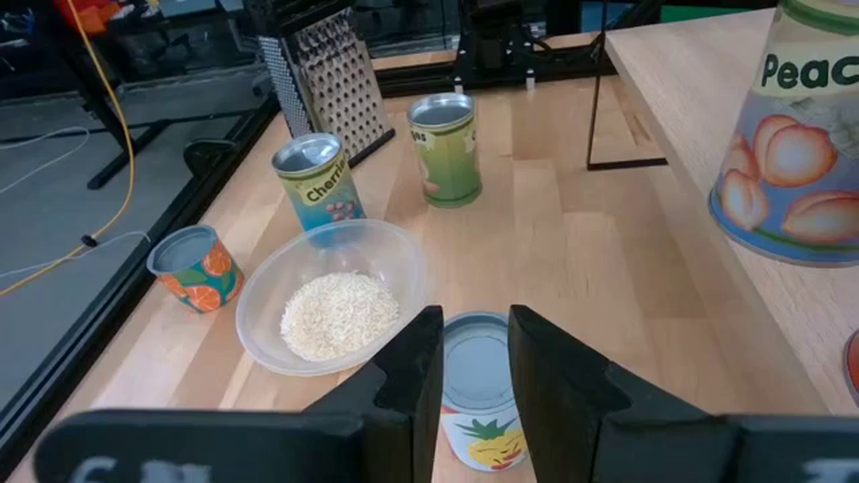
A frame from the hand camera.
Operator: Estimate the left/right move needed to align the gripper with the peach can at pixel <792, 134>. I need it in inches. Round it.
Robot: The side offset from the fingertips to the peach can at pixel <792, 134> works out to 5 inches right.
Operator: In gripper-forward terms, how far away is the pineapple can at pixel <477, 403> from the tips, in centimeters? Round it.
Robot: Counting only the direction the gripper points, the pineapple can at pixel <477, 403> is ahead of the jaw tips by 9 centimeters.
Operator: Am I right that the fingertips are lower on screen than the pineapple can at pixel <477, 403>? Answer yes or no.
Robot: No.
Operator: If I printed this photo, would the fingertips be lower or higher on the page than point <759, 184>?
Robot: The fingertips are lower in the photo.
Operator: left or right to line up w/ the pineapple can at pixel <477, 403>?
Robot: To reach the pineapple can at pixel <477, 403>, the hand has to go right.
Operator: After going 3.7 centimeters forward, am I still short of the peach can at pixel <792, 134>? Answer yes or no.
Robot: Yes
